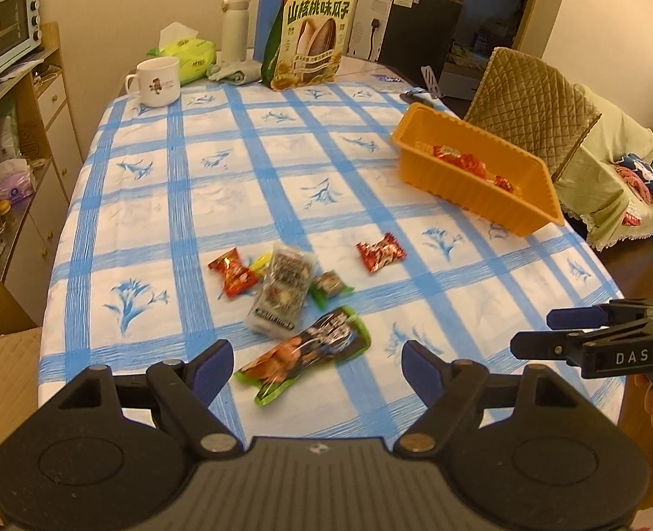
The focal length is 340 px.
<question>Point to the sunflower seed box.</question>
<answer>I'd need a view that shows the sunflower seed box, and this one doesn't.</answer>
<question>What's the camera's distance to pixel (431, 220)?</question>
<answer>The estimated depth of pixel (431, 220) from the camera is 16.8 inches.</answer>
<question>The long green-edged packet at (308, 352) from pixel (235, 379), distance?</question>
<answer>Measured in 3D, the distance from the long green-edged packet at (308, 352) to pixel (235, 379) is 2.5 inches.</answer>
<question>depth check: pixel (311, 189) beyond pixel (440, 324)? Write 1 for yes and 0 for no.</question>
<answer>1</answer>
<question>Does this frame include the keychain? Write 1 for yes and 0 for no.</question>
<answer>0</answer>
